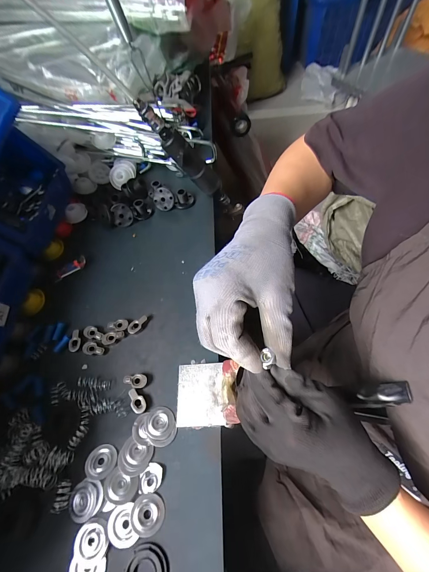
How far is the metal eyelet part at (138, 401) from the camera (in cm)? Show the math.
Edges: (134, 388), (139, 414)
Physical size parallel to the image plane ≈ 3.4 cm
Size in pixels = √((139 − 134)² + (414 − 388)²) = 26 px
Focal length ≈ 260 px
Depth = focal length × physical size / size in pixels = 260 × 3.4 / 26 = 34.0 cm
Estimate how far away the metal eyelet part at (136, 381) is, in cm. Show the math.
Edges: (123, 381), (147, 381)
Physical size parallel to the image plane ≈ 3.3 cm
Size in pixels = 147 − 123 = 24 px
Depth = focal length × physical size / size in pixels = 260 × 3.3 / 24 = 35.8 cm
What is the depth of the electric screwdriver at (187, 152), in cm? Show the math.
Edges: (134, 100), (238, 214)
Physical size parallel to the image plane ≈ 27.8 cm
Size in pixels = √((238 − 134)² + (214 − 100)²) = 154 px
Depth = focal length × physical size / size in pixels = 260 × 27.8 / 154 = 46.9 cm
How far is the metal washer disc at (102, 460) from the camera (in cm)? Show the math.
Edges: (101, 445), (100, 480)
Physical size parallel to the image plane ≈ 4.1 cm
Size in pixels = √((101 − 100)² + (480 − 445)²) = 35 px
Depth = focal length × physical size / size in pixels = 260 × 4.1 / 35 = 30.5 cm
